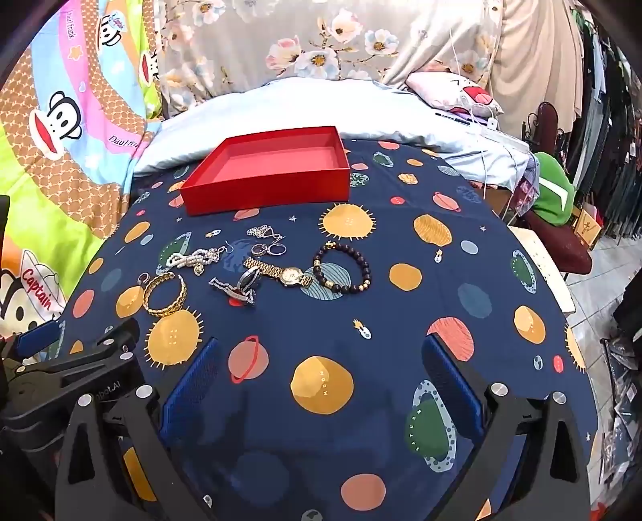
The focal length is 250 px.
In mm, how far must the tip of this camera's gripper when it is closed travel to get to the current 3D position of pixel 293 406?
75

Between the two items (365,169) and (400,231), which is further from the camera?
(365,169)

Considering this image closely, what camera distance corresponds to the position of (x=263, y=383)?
0.571 feet

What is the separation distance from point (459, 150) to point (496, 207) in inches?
8.33

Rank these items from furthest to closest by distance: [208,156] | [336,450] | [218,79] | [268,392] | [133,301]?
[218,79] > [208,156] > [133,301] > [268,392] > [336,450]

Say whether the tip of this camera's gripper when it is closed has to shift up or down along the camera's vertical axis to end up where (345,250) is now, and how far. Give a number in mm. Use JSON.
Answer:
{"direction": "up", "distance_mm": 57}

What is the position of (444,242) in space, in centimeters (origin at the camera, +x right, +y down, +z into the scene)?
(14.7, -3.3, 27.4)

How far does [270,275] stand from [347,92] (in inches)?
40.93

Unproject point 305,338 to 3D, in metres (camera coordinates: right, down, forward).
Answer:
(-0.014, 0.057, 0.201)

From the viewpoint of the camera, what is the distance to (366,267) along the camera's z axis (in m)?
0.25

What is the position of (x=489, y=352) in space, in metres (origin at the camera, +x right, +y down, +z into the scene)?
(0.149, 0.074, 0.177)

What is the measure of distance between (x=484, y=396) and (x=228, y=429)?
0.17 m

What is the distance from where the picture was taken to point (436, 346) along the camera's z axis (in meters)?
0.10

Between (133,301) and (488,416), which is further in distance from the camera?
(133,301)

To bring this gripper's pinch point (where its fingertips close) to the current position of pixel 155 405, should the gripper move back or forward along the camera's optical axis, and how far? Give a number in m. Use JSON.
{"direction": "back", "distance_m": 0.070}

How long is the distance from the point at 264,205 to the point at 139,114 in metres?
0.76

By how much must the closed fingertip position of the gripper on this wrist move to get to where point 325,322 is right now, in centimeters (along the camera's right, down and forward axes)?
(0.2, 0.8, 8.1)

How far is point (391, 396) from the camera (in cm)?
16.3

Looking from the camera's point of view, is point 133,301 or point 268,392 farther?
point 133,301

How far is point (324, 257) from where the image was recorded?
0.26 meters

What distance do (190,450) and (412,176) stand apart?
0.47m

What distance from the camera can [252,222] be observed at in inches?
12.25

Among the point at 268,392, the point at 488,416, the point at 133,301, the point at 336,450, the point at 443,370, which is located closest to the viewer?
the point at 488,416

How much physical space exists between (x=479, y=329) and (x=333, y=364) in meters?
0.14

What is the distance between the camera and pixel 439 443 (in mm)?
133

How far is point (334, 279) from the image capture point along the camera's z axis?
9.57 inches

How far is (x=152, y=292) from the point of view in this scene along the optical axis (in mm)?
238
